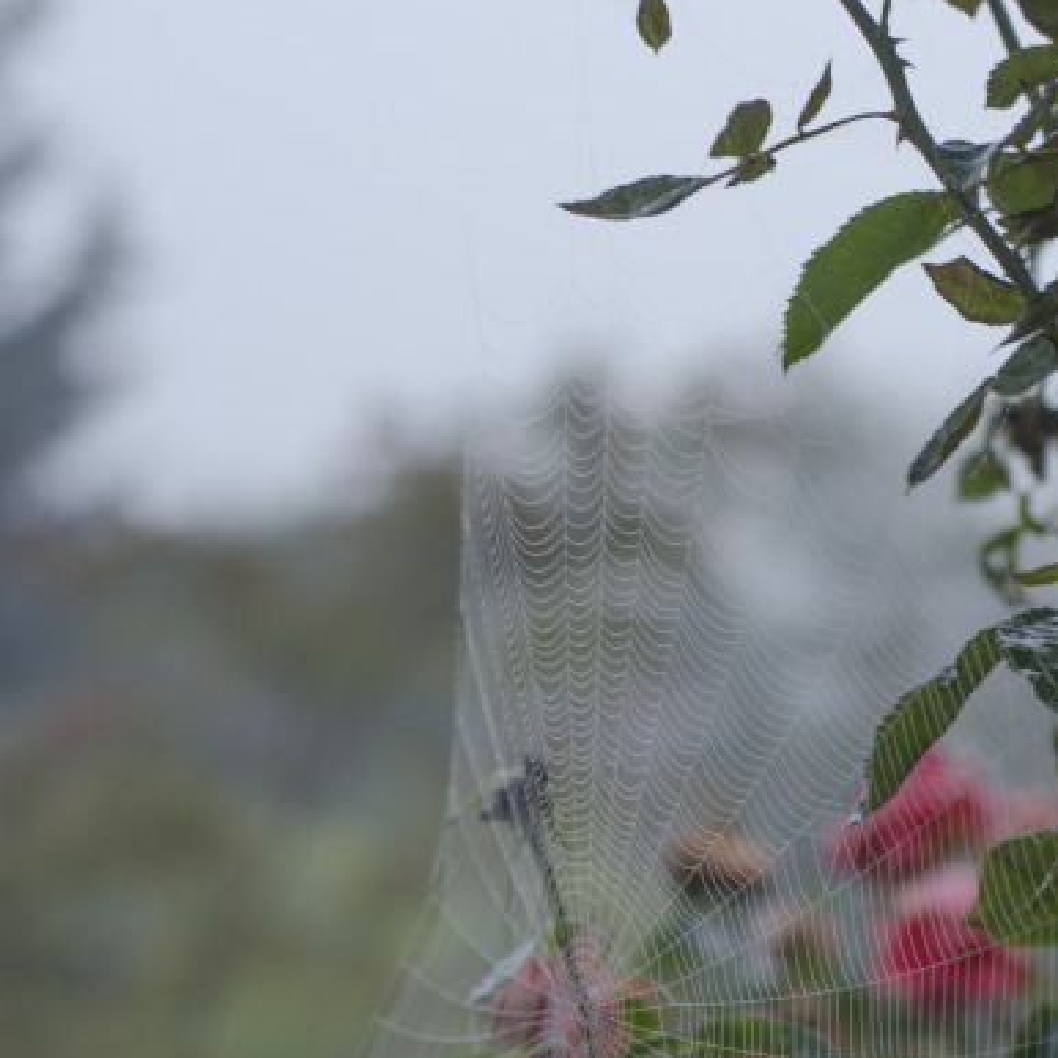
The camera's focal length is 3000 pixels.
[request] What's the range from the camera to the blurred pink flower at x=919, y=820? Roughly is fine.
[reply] 1.02 m
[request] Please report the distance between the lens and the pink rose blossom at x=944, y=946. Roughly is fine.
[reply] 0.95 m
